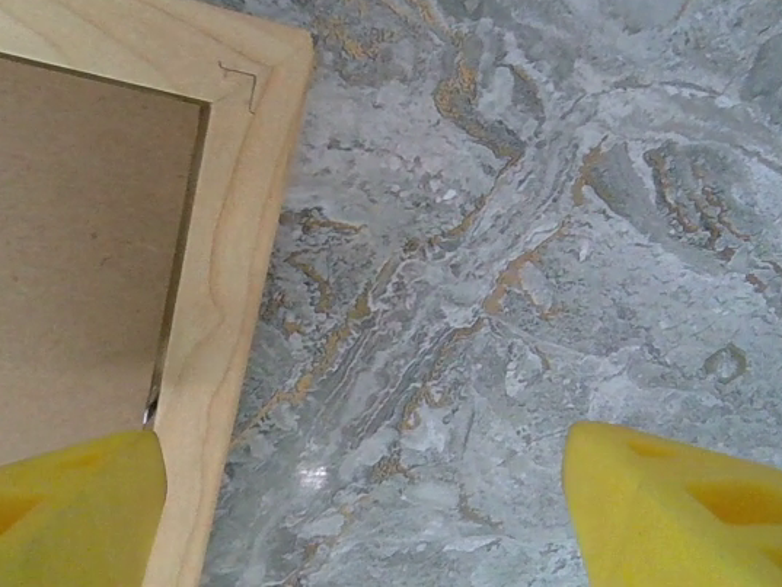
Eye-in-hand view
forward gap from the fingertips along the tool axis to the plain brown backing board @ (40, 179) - 22 millimeters
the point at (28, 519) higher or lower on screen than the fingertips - lower
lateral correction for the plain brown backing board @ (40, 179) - left
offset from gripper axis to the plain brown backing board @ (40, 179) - left 55 millimeters, then up 40 millimeters
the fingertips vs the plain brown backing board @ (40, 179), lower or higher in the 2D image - lower
